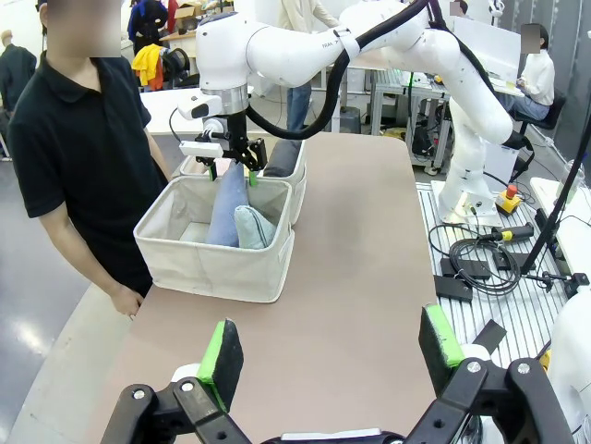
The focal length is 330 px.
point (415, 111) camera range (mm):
2522
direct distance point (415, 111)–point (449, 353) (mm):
2784
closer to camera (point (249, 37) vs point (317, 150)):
point (249, 37)
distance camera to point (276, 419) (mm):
466
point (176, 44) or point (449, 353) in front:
point (449, 353)
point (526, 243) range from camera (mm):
917
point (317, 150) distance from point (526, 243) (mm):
775
